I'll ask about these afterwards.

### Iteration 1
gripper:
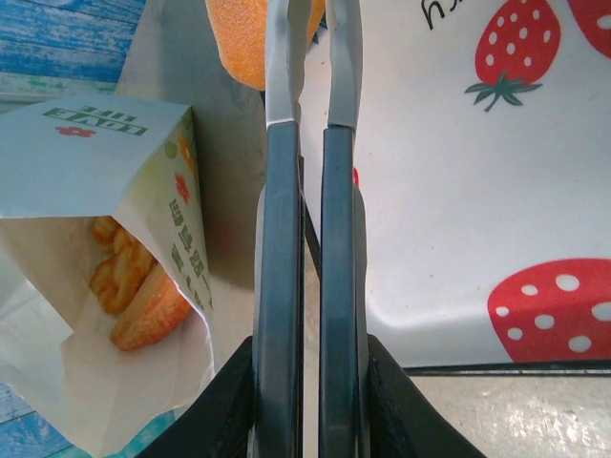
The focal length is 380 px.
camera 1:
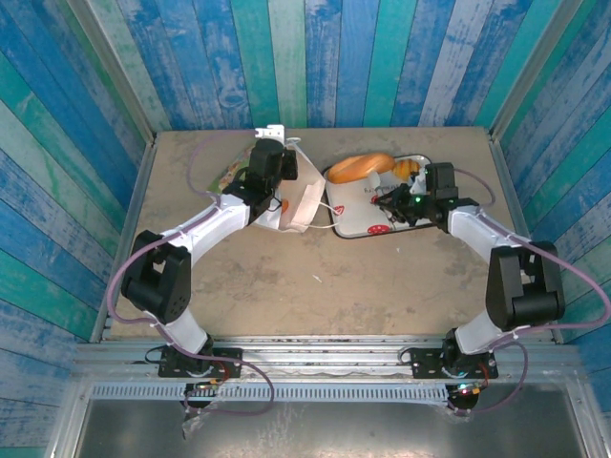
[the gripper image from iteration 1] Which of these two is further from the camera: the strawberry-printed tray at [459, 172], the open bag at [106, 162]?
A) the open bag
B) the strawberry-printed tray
A) the open bag

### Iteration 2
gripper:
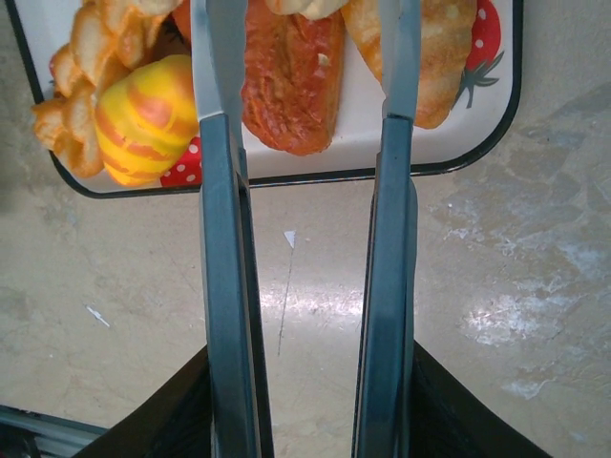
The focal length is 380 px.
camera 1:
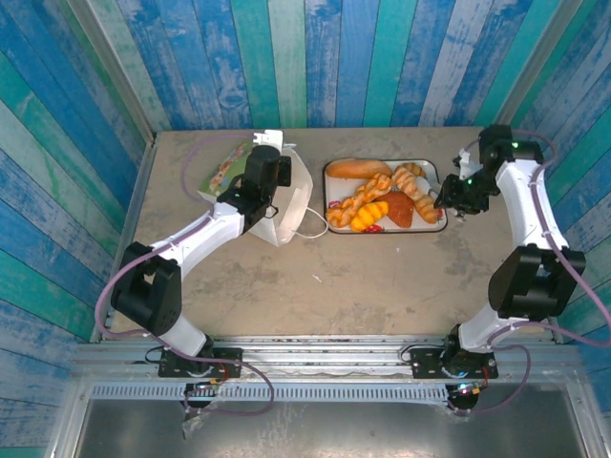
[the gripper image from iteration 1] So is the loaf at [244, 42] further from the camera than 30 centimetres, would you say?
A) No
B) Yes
A) No
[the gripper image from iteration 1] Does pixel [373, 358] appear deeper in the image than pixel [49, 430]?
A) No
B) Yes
A) No
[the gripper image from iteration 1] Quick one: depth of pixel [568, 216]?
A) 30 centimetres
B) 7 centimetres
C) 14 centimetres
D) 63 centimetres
C) 14 centimetres
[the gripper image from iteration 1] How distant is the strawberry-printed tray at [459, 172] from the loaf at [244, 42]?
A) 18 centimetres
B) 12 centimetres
B) 12 centimetres
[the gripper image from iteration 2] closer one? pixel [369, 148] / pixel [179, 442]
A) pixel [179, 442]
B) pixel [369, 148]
A) pixel [179, 442]
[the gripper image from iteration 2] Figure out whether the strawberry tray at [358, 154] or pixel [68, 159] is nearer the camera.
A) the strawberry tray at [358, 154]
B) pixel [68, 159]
A) the strawberry tray at [358, 154]
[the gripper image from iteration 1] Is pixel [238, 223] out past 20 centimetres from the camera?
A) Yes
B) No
A) Yes
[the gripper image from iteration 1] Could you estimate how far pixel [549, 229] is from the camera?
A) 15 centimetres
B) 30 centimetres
A) 15 centimetres
